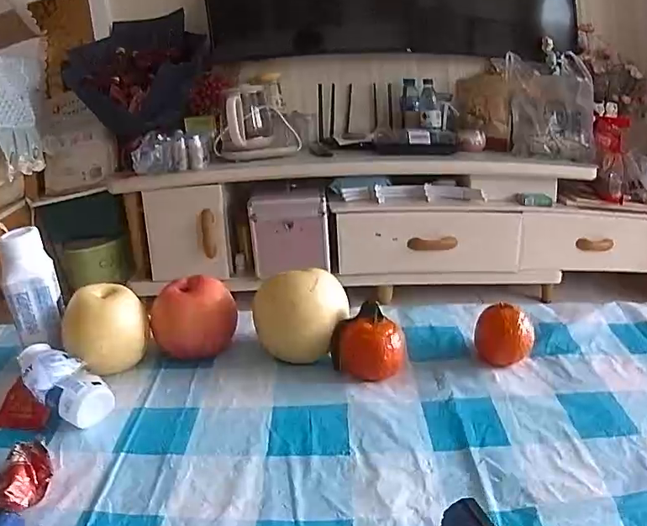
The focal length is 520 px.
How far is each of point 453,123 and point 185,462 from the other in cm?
150.8

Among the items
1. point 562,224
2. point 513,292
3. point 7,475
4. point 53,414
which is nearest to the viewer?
point 7,475

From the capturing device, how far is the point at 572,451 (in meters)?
0.308

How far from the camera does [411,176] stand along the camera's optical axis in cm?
155.1

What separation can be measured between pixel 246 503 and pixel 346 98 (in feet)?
5.099

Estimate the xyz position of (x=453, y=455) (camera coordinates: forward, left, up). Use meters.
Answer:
(0.315, -0.089, -0.122)

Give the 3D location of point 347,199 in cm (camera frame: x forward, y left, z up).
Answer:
(148.7, -7.1, 18.4)

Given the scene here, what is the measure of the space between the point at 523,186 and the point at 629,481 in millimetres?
1324

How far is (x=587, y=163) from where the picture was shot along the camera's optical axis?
143.5 centimetres

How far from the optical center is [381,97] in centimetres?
166.1

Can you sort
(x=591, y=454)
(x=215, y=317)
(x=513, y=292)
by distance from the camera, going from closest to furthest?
(x=591, y=454) → (x=215, y=317) → (x=513, y=292)

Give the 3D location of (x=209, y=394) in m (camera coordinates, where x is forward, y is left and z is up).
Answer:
(0.389, 0.089, -0.103)

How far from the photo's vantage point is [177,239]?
1.480 metres

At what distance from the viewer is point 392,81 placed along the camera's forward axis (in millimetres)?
1641

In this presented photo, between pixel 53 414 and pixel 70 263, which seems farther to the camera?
pixel 70 263

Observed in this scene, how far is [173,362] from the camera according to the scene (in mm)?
435

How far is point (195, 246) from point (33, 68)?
82.5 cm

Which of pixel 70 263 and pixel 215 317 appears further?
pixel 70 263

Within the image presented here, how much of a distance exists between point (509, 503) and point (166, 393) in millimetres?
273

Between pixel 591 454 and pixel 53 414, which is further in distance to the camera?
pixel 53 414

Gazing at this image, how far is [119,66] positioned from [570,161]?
4.529ft

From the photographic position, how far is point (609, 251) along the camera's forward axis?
149.2cm

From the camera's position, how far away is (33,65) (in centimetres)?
140.6
